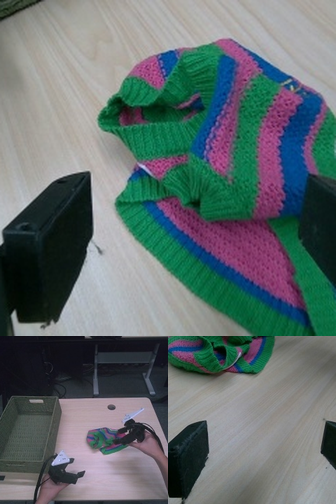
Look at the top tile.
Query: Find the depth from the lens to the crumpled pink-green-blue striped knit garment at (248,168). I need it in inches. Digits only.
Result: 6.2
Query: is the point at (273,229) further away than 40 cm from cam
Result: no
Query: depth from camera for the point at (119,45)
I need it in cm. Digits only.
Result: 26.3
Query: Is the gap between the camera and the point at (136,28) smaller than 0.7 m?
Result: yes
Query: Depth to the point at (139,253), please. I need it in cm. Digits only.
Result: 18.9
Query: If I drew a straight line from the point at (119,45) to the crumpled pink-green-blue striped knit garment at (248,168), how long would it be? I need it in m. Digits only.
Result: 0.172
